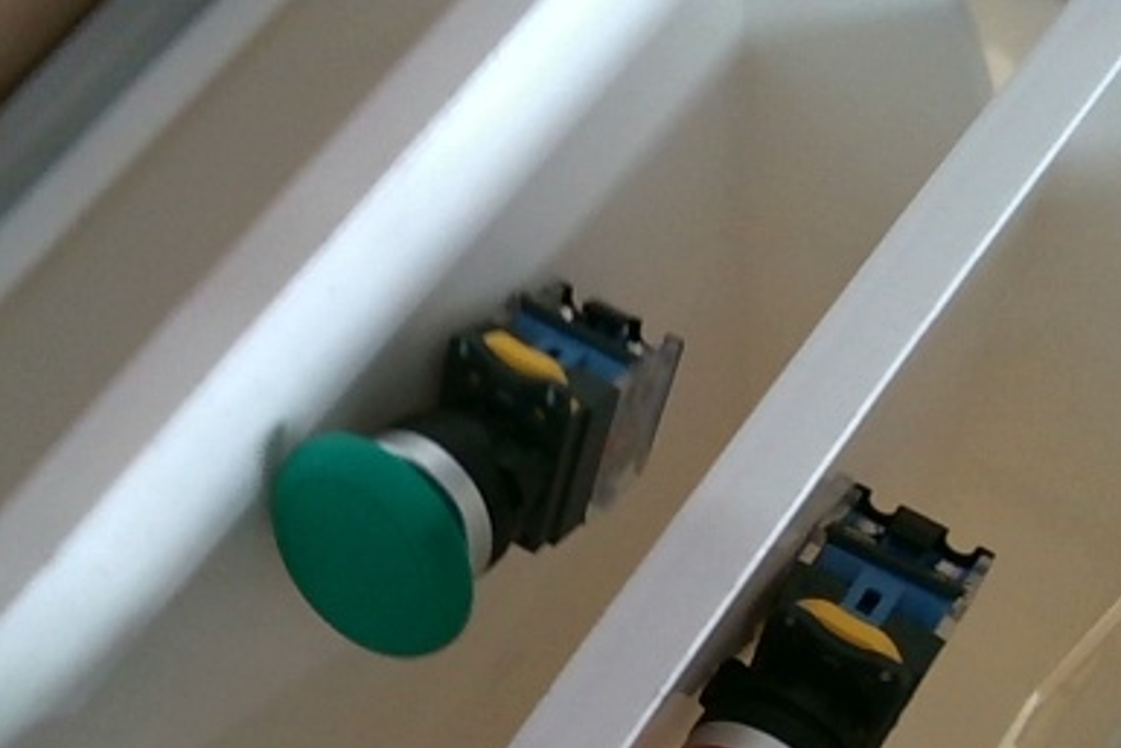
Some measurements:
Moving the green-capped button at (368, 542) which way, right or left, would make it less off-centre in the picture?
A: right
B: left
A
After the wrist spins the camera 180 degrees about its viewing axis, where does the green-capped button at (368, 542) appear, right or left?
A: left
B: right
B
